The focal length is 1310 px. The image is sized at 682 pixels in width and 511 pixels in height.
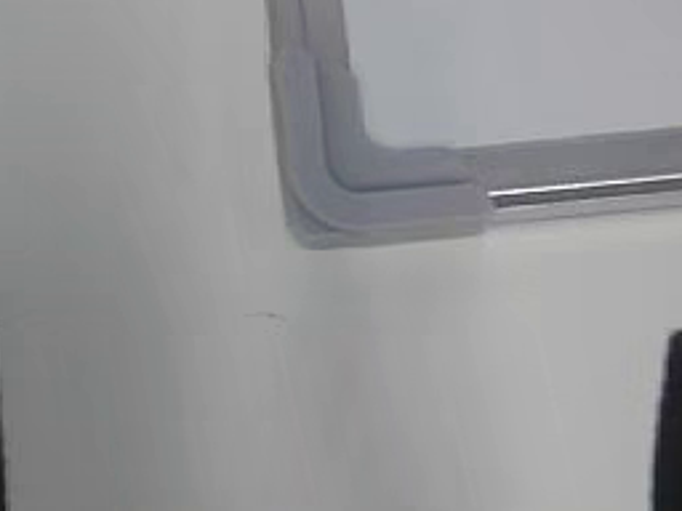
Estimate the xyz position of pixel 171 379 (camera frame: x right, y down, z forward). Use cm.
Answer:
(-4.1, 2.9, 32.0)

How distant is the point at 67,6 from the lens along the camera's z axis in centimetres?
34.0

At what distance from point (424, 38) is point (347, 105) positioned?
1.08 inches

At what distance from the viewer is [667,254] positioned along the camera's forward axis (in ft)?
1.08

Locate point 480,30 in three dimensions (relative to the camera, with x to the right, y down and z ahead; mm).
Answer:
(36, -58, 338)

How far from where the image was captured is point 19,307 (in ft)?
1.06

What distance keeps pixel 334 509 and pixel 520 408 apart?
5.0 centimetres

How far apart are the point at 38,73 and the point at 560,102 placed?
0.443ft

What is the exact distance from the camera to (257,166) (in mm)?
331

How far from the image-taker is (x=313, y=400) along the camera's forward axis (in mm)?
320

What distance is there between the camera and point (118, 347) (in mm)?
321

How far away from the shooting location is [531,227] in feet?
1.09

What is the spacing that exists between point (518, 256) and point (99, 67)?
0.12 meters

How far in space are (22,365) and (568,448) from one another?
0.430 ft

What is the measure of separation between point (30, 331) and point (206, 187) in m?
0.06

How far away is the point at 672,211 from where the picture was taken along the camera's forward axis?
33.3 cm

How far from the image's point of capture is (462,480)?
0.32m

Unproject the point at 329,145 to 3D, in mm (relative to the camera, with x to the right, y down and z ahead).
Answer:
(-3, -28, 329)
